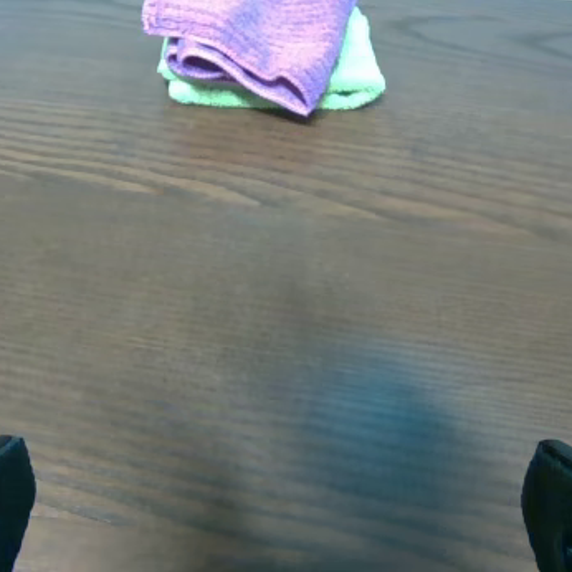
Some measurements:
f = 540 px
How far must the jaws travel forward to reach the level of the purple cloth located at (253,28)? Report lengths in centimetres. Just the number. 31.5
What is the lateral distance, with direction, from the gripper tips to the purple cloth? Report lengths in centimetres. left: 1.3
